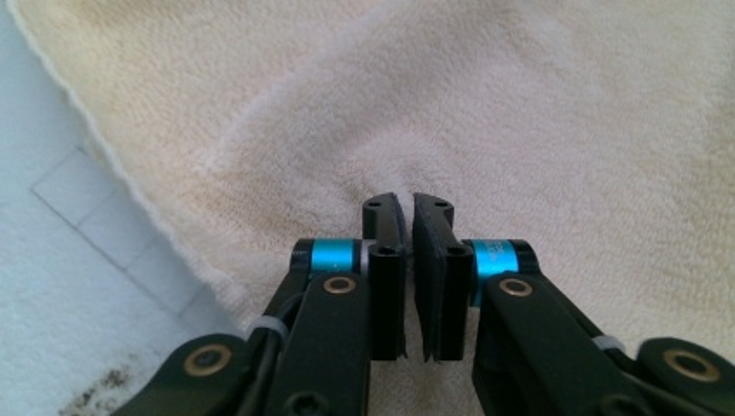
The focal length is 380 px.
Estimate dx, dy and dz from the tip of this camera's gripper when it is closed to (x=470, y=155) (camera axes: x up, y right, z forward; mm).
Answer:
(26, 26, 18)

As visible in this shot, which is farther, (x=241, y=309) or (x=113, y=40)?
(x=113, y=40)

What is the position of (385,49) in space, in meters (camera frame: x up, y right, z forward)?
(0.058, 0.007, 0.137)

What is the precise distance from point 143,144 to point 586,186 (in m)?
0.145

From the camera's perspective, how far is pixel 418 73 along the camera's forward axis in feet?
0.461

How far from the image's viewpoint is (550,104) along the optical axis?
0.498 ft

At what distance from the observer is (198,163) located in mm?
108

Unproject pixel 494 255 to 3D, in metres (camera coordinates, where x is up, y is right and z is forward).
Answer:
(-0.010, 0.027, 0.081)

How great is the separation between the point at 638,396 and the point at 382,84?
113 mm

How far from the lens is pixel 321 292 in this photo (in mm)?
70

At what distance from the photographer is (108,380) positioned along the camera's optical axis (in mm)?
100

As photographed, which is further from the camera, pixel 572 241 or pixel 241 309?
pixel 572 241

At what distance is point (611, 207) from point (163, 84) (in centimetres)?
15.8

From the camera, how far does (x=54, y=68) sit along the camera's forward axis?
0.461ft

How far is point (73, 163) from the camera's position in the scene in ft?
0.417

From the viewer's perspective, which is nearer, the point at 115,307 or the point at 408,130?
the point at 115,307

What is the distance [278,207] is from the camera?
0.345 ft

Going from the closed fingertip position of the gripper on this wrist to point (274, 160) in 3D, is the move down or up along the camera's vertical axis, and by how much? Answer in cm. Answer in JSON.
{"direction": "up", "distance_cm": 2.1}

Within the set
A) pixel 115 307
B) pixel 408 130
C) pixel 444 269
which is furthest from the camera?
pixel 408 130

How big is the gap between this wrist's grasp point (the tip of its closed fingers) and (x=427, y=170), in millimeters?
23

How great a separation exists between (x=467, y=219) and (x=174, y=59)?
4.61 inches

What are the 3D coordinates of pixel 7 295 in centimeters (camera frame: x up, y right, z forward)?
(-2.5, -10.5, 10.9)

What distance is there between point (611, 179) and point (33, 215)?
19.5cm

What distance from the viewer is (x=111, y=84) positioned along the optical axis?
12.8 centimetres

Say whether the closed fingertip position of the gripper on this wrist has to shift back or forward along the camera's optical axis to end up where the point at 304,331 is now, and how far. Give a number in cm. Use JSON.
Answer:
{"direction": "back", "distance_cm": 5.4}

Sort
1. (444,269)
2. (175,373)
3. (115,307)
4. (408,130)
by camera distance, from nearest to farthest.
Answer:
1. (175,373)
2. (444,269)
3. (115,307)
4. (408,130)

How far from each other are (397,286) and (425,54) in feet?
0.325
